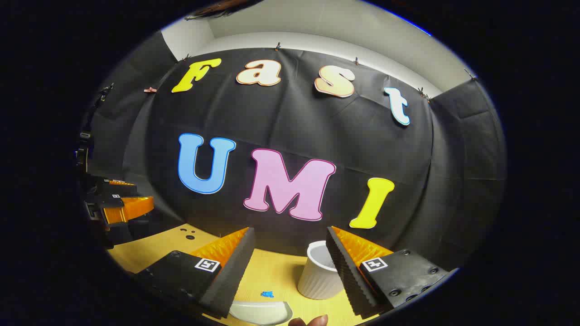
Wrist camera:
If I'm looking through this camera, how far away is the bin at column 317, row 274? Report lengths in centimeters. 29.8 cm
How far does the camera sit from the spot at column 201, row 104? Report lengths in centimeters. 56.9 cm
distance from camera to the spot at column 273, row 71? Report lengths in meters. 0.575 m
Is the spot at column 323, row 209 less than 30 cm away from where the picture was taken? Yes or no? no
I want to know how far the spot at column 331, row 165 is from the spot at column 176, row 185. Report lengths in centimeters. 80.9 cm
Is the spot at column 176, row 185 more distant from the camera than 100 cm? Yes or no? no
